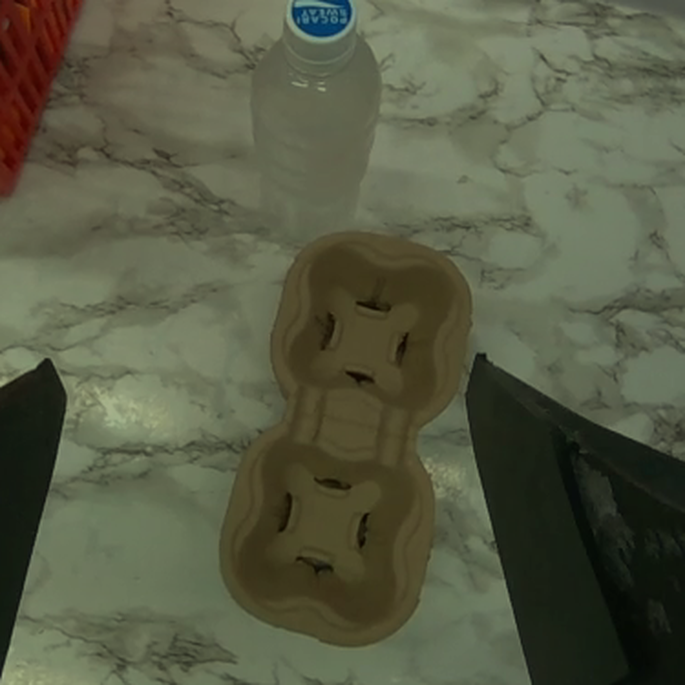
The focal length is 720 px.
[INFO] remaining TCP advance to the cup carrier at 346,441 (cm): 10
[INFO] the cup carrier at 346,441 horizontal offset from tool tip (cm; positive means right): +4
